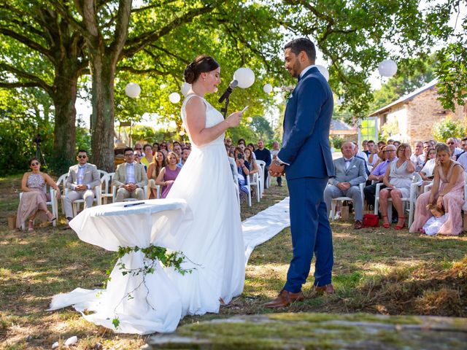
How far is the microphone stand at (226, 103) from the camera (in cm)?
491.0
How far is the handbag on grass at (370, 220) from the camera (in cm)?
935.9
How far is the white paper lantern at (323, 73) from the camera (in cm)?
994.5
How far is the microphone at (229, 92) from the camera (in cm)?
469.1
